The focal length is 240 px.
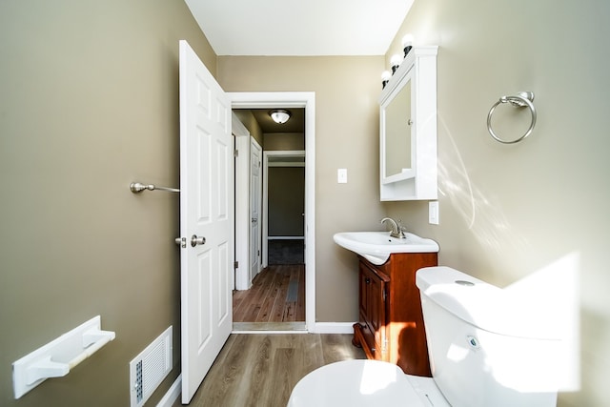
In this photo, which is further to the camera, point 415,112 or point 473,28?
point 415,112

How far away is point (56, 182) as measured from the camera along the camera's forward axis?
71cm

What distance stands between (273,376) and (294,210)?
570 cm

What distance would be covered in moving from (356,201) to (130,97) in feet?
5.35

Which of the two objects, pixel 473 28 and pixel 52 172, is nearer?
pixel 52 172

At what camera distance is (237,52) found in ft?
6.67

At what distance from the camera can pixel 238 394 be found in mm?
1389

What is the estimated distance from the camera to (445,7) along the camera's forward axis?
3.89ft

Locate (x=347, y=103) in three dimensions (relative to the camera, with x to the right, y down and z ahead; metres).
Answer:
(0.36, -0.85, 2.06)

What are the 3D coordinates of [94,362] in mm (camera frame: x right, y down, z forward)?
(-732, 555, 850)

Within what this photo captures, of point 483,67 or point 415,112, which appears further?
point 415,112

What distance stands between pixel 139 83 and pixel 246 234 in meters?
2.17

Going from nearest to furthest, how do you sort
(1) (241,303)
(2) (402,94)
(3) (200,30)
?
(2) (402,94) → (3) (200,30) → (1) (241,303)

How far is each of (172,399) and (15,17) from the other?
1675 millimetres

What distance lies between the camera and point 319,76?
2068 mm

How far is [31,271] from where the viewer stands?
65cm

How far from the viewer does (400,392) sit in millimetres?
768

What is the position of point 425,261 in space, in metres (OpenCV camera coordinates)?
(0.63, 0.30, 1.27)

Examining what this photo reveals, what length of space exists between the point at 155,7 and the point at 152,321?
1.55 meters

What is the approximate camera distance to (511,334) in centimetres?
55

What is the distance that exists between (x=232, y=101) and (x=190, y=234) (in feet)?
4.17

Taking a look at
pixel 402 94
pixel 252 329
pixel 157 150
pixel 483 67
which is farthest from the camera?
pixel 252 329

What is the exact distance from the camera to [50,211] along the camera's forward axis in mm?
696
